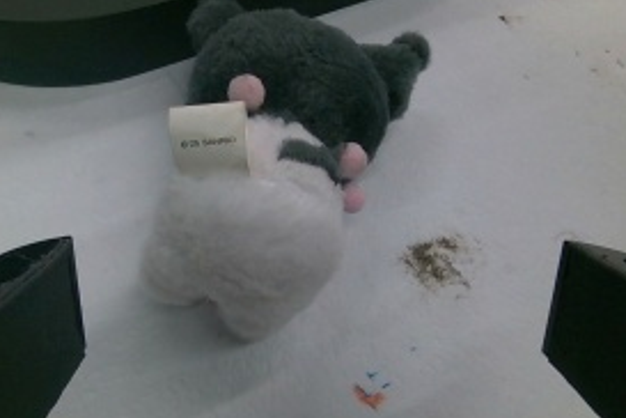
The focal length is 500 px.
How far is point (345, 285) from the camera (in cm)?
16.1
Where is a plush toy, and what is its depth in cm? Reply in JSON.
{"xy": [244, 249], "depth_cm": 11.0}
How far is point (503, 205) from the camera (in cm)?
18.5
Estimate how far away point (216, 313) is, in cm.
15.2
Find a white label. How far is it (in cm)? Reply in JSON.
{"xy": [207, 127], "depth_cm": 11.0}
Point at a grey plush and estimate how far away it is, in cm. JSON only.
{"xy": [340, 81], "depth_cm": 14.1}
